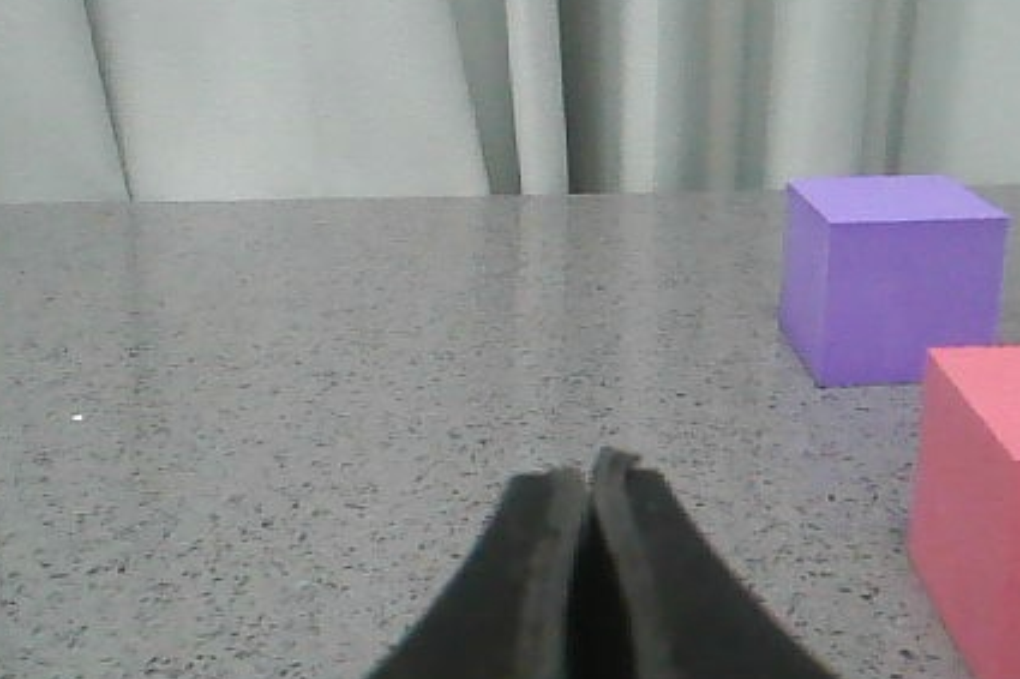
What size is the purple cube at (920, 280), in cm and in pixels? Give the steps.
True size ≈ 7.9 cm
Edge pixels: (783, 280), (1002, 280)
Size in pixels = 1002 − 783 = 219 px
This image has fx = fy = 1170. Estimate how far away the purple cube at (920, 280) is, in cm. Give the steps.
Depth = focal length × true size / size in pixels = 1170 × 7.9 / 219 = 42.2 cm
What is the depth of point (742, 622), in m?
0.09
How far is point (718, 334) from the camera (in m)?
0.46
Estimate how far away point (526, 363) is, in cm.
43.1
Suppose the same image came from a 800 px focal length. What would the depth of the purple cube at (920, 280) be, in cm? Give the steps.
Depth = focal length × true size / size in pixels = 800 × 7.9 / 219 = 28.9 cm
